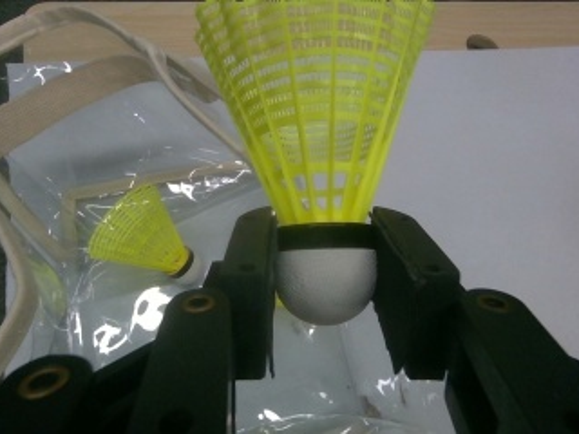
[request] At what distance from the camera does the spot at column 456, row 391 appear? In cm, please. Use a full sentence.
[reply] Looking through the camera, the spot at column 456, row 391 is about 7 cm away.
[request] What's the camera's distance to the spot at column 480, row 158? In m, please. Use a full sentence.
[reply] Along the camera's viewing axis, the spot at column 480, row 158 is 0.43 m out.
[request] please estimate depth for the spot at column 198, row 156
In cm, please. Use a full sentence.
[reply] Seen from the camera, the spot at column 198, row 156 lies at a depth of 36 cm.
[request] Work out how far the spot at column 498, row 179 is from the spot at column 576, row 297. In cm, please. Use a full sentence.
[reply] The straight-line distance between the spot at column 498, row 179 and the spot at column 576, row 297 is 14 cm.
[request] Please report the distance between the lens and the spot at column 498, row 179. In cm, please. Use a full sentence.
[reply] The range from the camera to the spot at column 498, row 179 is 43 cm.
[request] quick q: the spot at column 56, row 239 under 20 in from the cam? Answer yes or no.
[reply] yes
